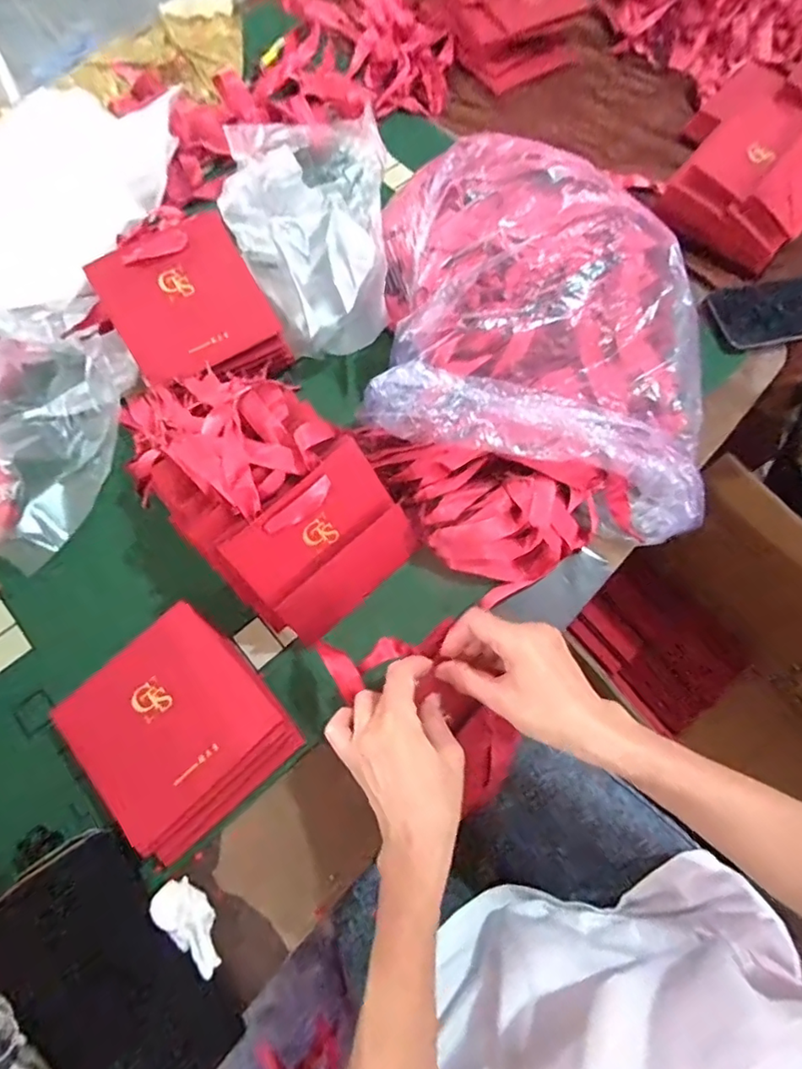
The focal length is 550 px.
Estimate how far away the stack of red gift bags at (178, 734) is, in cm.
45.4
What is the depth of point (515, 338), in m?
0.44
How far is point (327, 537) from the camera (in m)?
0.46
